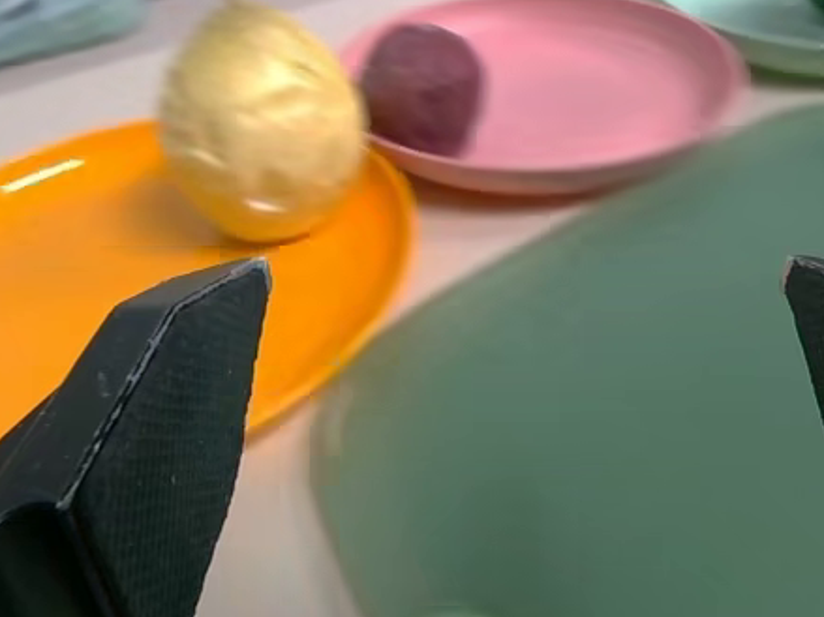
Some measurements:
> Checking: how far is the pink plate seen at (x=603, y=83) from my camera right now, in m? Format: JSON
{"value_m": 0.370}
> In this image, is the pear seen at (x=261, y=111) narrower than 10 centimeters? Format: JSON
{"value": true}
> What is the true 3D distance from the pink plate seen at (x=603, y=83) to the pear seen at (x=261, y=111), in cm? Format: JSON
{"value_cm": 19.1}
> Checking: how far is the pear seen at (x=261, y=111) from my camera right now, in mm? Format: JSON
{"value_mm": 238}
